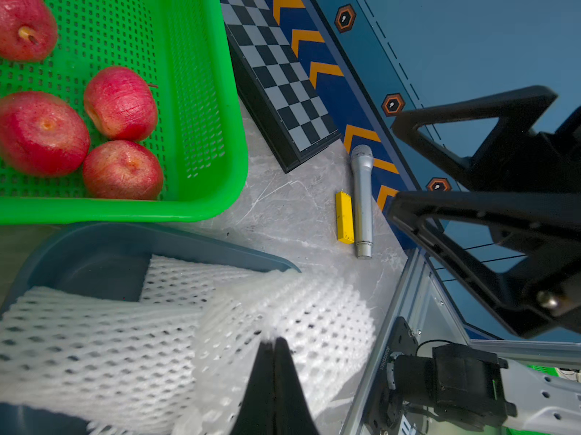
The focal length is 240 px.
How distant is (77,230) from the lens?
15.7cm

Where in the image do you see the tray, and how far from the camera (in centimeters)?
(85, 241), 17.2 centimeters

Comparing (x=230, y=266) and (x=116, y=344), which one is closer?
(x=116, y=344)

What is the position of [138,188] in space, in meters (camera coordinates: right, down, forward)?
(-0.133, -0.023, 0.204)

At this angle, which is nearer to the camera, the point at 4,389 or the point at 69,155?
the point at 4,389

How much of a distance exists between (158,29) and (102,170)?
24.3 cm

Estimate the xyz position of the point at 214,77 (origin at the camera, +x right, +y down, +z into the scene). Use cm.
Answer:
(-8.2, -14.0, 25.2)

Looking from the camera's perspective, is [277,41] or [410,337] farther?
[410,337]

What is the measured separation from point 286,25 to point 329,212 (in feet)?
1.442

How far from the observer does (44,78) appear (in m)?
0.216

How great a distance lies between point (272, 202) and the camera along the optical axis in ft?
1.208

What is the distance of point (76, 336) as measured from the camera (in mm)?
140

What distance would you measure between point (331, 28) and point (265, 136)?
12.54 inches

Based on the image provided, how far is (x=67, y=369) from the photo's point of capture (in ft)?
0.439

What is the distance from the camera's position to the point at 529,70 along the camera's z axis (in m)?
0.419

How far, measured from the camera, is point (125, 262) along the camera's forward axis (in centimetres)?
21.9

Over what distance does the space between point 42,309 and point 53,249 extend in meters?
0.035

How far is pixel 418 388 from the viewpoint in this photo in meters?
0.379
